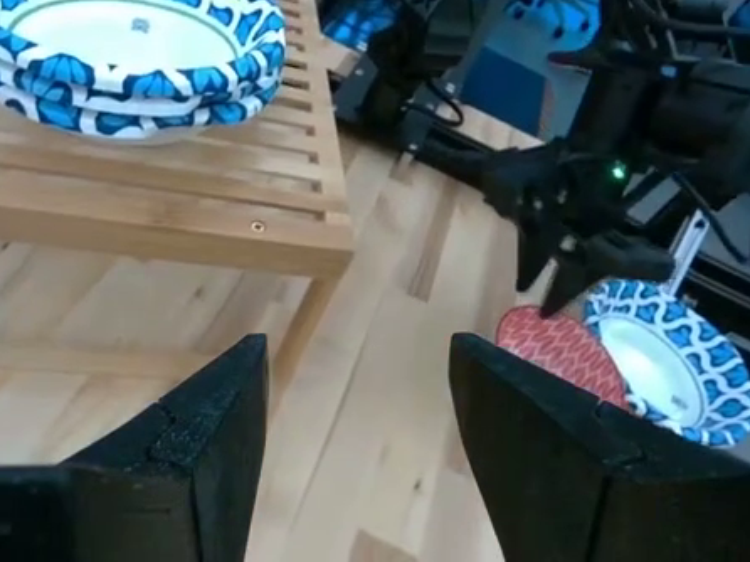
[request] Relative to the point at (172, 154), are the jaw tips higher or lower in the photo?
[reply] In the photo, the jaw tips appear lower than the point at (172, 154).
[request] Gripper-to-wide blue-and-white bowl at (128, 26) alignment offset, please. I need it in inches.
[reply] For the TCP to aim directly at the wide blue-and-white bowl at (128, 26), the required in-plane correction is 5.2 inches left and 3.2 inches up.
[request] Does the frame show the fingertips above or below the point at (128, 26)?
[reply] In the frame, the fingertips are below the point at (128, 26).
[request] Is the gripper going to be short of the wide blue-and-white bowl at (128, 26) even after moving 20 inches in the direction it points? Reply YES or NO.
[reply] NO
